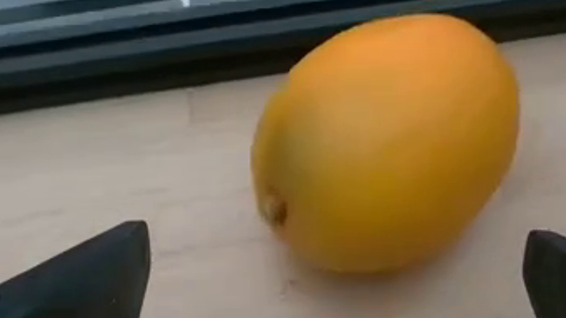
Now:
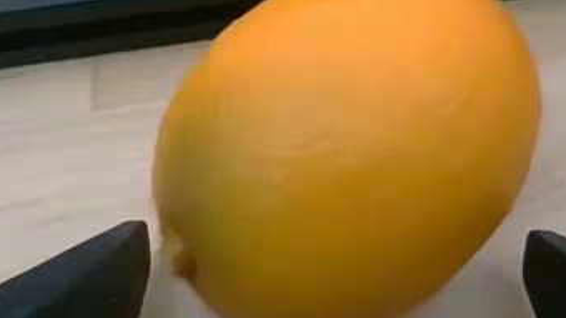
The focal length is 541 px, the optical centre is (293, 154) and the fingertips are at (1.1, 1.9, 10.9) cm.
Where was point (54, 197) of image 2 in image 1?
[169, 187]
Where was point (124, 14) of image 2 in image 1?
[212, 54]
